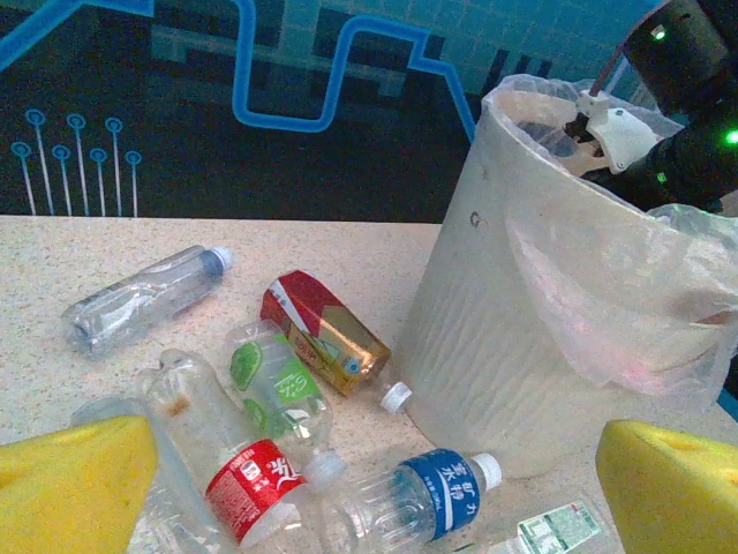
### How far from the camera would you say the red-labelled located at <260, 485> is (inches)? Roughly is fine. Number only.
12

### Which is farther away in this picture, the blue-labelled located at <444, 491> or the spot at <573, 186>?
blue-labelled located at <444, 491>

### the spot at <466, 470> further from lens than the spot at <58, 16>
no

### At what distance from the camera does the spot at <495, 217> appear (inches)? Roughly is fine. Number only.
13

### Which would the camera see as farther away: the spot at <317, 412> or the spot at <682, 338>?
spot at <317, 412>

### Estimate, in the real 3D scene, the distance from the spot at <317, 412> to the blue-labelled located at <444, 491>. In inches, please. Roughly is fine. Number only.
5

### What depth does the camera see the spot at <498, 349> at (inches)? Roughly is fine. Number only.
14

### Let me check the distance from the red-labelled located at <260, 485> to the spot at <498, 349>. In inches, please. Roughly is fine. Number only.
8

